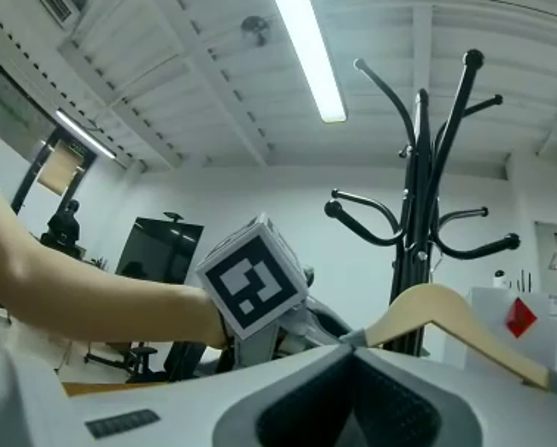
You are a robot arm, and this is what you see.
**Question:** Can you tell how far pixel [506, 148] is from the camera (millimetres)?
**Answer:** 1218 millimetres.

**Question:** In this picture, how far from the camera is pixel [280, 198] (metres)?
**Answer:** 2.323 metres.

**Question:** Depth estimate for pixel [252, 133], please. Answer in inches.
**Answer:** 93.4 inches.

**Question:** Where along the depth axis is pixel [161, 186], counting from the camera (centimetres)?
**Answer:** 364.2 centimetres.

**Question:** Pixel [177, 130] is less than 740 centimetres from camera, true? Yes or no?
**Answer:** Yes.

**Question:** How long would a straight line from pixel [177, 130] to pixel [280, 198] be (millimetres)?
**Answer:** 1852 millimetres.

